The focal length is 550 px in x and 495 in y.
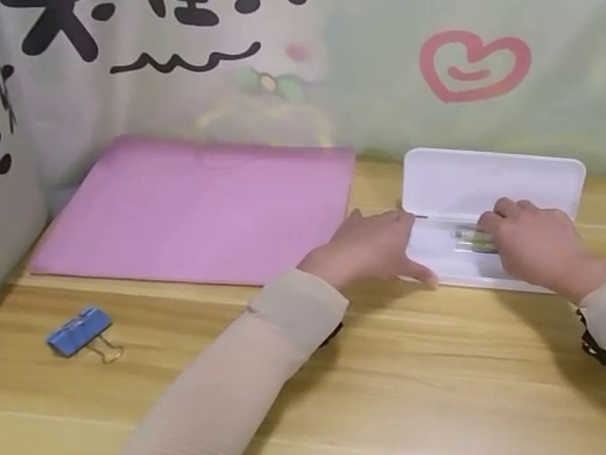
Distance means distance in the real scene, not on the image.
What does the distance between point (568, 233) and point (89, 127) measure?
0.561 meters

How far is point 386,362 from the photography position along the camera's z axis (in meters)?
0.520

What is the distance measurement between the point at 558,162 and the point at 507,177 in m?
0.058

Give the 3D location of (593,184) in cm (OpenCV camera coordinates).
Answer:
(39.3, -6.4, 68.5)

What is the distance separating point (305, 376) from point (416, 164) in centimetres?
27.4

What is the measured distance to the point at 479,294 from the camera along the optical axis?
1.824 ft

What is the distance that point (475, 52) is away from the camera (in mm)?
554

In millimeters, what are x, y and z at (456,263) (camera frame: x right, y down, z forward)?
(166, 43, 576)

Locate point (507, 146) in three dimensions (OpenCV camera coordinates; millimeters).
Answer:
(258, -113, 653)

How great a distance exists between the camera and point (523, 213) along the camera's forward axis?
1.689ft

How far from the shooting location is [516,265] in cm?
50.3

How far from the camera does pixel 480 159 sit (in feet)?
1.871

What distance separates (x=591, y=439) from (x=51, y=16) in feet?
2.160

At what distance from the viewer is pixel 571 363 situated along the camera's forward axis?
48.3 cm

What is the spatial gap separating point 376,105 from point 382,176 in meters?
0.109

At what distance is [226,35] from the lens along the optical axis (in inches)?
24.25

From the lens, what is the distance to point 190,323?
0.591 meters

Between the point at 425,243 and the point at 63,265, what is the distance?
39.5cm
